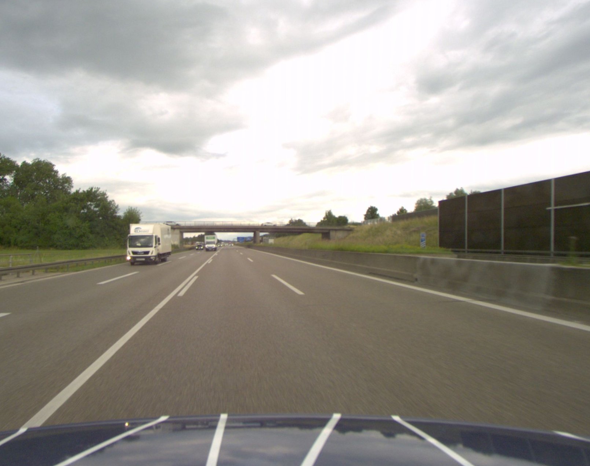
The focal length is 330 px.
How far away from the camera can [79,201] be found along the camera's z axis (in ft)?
225

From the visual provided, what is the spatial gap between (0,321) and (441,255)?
1739 centimetres

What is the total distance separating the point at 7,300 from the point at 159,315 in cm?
637

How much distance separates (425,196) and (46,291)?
75.6 meters

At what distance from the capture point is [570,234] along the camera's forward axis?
105ft

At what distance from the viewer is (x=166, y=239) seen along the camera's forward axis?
28.4 m

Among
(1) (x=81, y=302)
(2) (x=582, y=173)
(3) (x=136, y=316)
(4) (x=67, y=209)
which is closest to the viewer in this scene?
(3) (x=136, y=316)

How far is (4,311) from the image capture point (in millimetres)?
7346

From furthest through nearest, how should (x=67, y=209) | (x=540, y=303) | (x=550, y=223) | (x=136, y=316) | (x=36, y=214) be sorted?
(x=67, y=209), (x=36, y=214), (x=550, y=223), (x=540, y=303), (x=136, y=316)

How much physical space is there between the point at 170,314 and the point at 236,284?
598cm

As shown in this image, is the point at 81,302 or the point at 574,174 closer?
the point at 81,302

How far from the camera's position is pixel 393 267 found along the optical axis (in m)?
14.2

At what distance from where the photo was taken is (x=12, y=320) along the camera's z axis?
655cm

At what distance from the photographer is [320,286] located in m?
12.6

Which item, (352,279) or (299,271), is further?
(299,271)

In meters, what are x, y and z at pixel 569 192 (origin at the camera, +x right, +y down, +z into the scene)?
(21.02, -3.04, 32.18)

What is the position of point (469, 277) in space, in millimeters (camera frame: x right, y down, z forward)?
(4454, 1215, 10124)

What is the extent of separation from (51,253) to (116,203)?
71.2ft

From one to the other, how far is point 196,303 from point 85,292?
5270 mm

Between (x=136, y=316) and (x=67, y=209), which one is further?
(x=67, y=209)

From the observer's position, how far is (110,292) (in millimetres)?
10741

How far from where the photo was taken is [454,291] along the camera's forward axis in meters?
10.6

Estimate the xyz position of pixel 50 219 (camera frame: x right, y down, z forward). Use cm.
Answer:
(-5280, -310, 6272)
